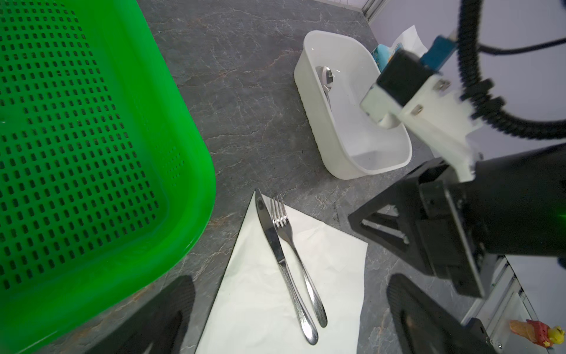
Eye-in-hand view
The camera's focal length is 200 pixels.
[request] If the gripper has to avoid the knife at 307,325, which way should it move vertically in the image, up or down?
[reply] Up.
[request] Down or up in the picture: which way must the fork at 280,218 go to end up at the knife at 307,325?
[reply] Down.
[request] Left or right: which lateral move takes the gripper away from the knife at 307,325?
[reply] Left.
